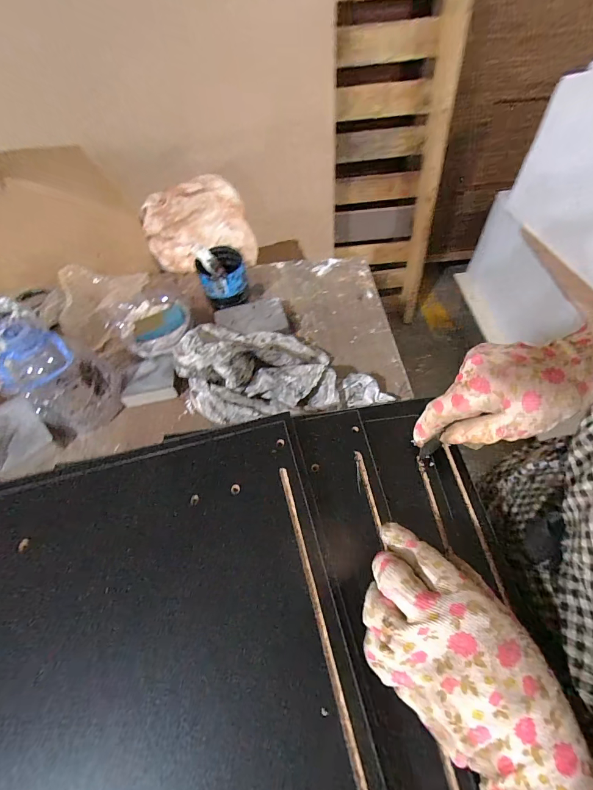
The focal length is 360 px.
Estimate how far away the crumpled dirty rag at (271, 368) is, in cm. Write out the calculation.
Endpoints: (186, 405), (376, 379)
Real size ~ 23.6 cm
Size in the image = sqrt((376 - 186)**2 + (405 - 379)**2) = 192 px
Distance = focal length * real size / size in the image = 360 * 23.6 / 192 = 44.2 cm
